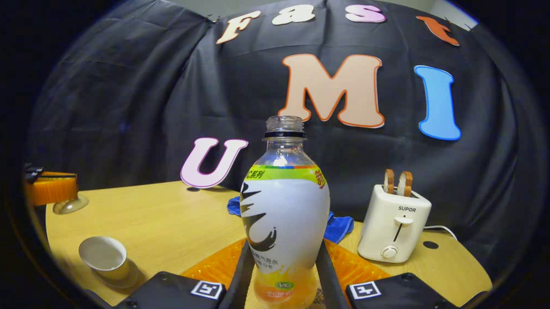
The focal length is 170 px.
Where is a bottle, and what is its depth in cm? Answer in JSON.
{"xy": [285, 199], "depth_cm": 8.3}
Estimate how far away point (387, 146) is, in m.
0.431
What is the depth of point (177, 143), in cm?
70.4
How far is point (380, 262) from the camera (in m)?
0.250
